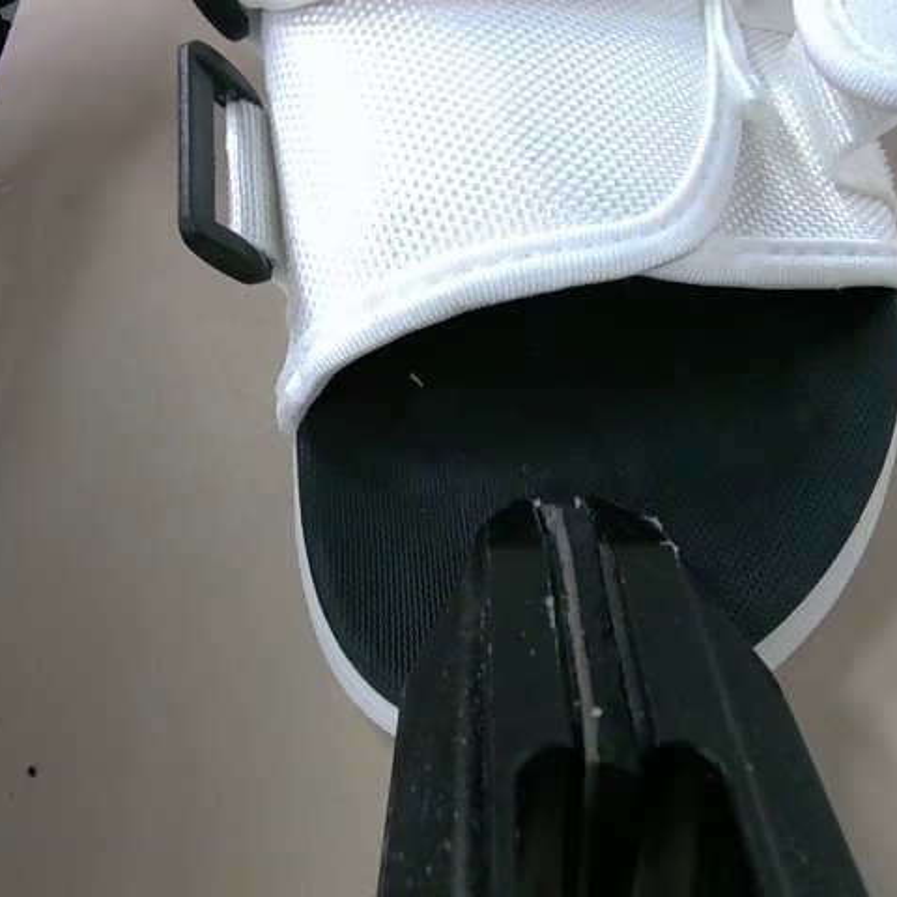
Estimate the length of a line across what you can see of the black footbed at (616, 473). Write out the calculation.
Physical size ≈ 9.6 cm
Opposite edges: (303, 527), (895, 426)
Size in the image = √((895 − 303)² + (527 − 426)²) = 601 px
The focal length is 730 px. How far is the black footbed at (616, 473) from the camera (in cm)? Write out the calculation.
Distance = focal length × physical size ÷ size in the image = 730 × 9.6 ÷ 601 = 11.7 cm
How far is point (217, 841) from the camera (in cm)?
10.8
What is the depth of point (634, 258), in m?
0.095
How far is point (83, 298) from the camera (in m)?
0.182
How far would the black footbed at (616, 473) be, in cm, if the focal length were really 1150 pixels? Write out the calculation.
Distance = focal length × physical size ÷ size in the image = 1150 × 9.6 ÷ 601 = 18.4 cm
